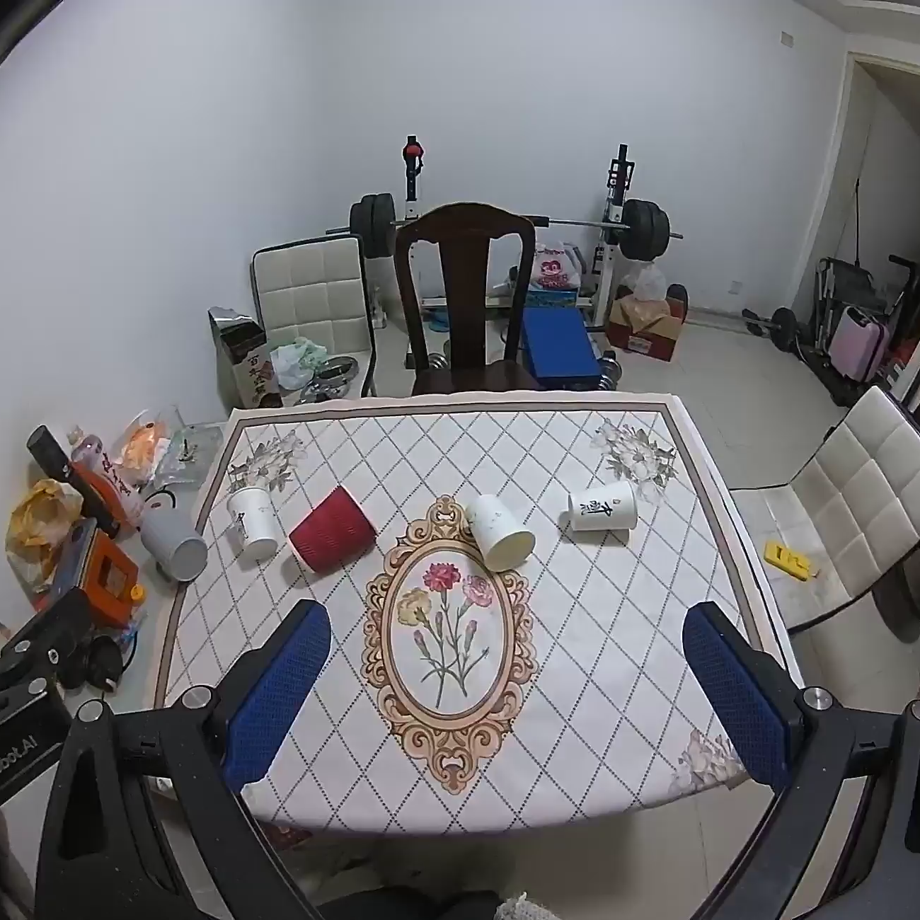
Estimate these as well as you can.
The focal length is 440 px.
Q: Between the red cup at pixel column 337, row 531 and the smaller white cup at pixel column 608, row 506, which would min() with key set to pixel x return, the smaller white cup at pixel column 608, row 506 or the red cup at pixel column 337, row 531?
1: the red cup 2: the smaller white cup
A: 1
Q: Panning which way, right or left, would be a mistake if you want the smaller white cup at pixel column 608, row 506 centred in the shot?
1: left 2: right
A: 1
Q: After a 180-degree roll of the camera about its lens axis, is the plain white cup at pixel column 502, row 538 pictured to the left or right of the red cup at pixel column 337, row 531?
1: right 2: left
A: 2
